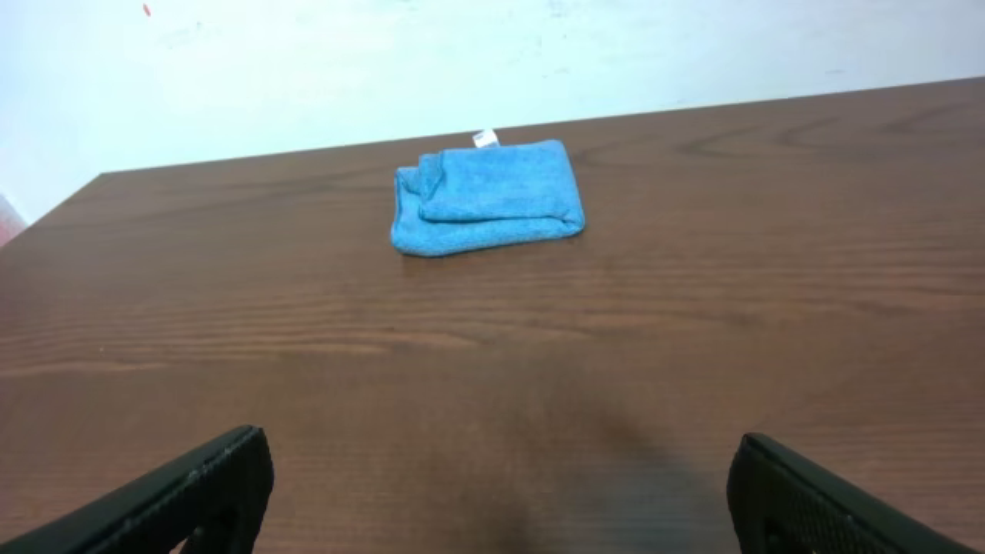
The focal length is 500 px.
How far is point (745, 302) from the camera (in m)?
0.327
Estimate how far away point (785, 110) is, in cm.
54.8
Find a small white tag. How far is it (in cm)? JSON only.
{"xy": [484, 137], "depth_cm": 49.9}
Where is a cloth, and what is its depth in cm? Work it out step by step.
Pixel: (484, 197)
Opposite edges: (396, 210), (574, 183)
Size in the image = √((574 - 396)² + (210 - 183)²) = 180 px
True size ≈ 15.5 cm
Depth = focal length × true size / size in the image = 500 × 15.5 / 180 = 43.1 cm
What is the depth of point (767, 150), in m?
0.482
